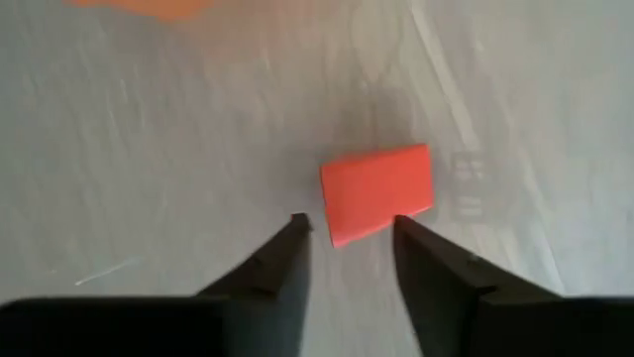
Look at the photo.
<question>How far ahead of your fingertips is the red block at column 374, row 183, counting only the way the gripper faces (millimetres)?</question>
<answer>Approx. 23 mm.</answer>
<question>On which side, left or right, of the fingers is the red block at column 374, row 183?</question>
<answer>I'm going with right.</answer>
